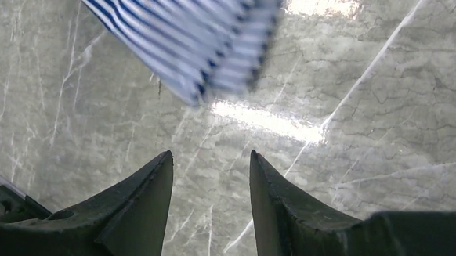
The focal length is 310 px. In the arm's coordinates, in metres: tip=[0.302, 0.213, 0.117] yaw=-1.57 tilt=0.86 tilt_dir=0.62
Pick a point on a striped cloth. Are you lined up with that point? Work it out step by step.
Striped cloth: pixel (193, 1)
Going straight down, the gripper lands at: (291, 120)
Offset right in the image ≈ -0.076 m
Offset up in the image ≈ 0.090 m
Image right, in the arm's axes = (cos(yaw), sin(yaw)) = (cos(-1.57), sin(-1.57)) = (0.001, -1.000)
Image up, in the arm's axes = (-sin(yaw), cos(yaw)) = (1.000, 0.001)
Move = offset right · image right + offset up · image up = -0.076 · (0.001, -1.000) + 0.090 · (1.000, 0.001) = (0.090, 0.076) m
Target = tip + move = (0.302, 0.213) + (0.090, 0.076) = (0.392, 0.289) m
Distance to move = √(0.090² + 0.076²) = 0.118 m
Lined up (within 0.02 m)? 0.118 ≥ 0.02, so no
